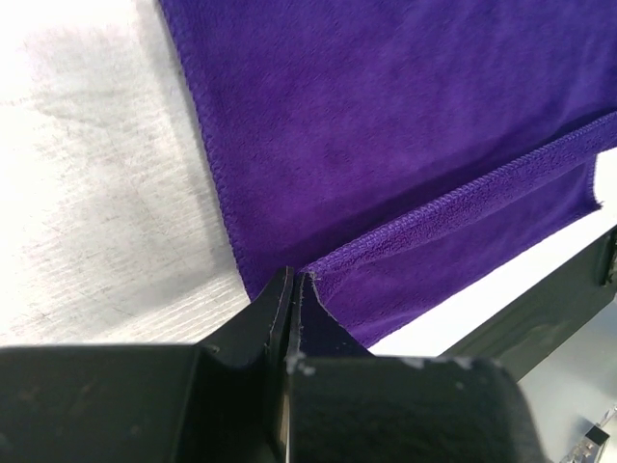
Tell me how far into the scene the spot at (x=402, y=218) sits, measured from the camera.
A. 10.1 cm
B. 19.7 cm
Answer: B
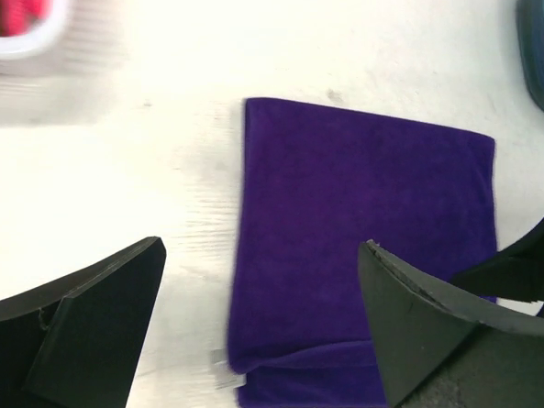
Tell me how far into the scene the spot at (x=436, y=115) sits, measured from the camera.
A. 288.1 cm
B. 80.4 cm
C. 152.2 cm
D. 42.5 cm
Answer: D
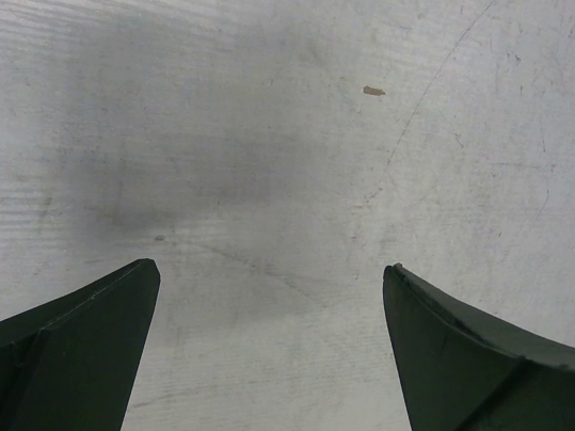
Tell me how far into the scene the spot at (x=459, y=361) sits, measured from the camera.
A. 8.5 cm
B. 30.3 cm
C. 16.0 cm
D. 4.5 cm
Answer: A
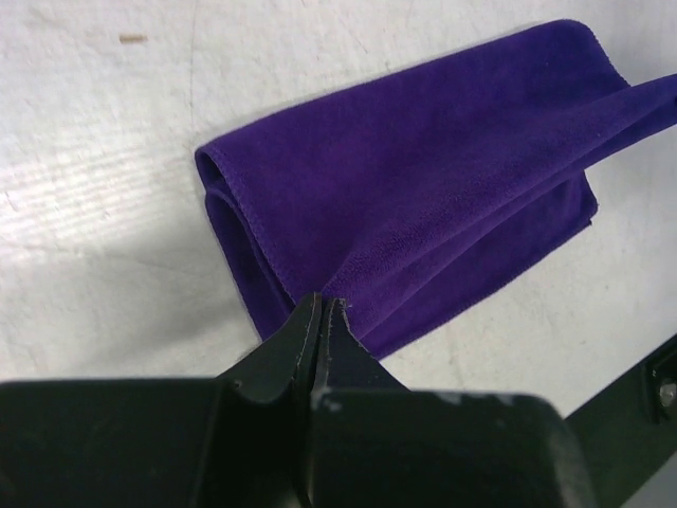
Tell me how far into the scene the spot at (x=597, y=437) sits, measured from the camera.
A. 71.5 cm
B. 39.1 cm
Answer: B
